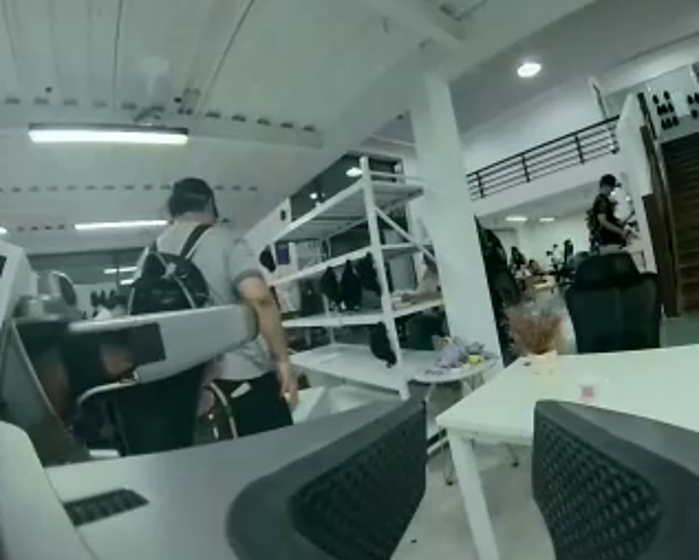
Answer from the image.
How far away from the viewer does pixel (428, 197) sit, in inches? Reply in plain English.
From the viewpoint of this photo, pixel (428, 197) is 83.6 in away.
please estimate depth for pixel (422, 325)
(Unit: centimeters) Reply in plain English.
In this image, the depth of pixel (422, 325) is roughly 264.4 cm.
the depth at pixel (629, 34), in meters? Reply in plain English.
Pixel (629, 34) is at a depth of 3.643 m.
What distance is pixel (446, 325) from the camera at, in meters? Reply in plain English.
In camera coordinates, pixel (446, 325) has a depth of 2.585 m.
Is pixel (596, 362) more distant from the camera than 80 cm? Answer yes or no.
yes
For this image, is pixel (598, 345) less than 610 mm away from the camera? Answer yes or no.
no
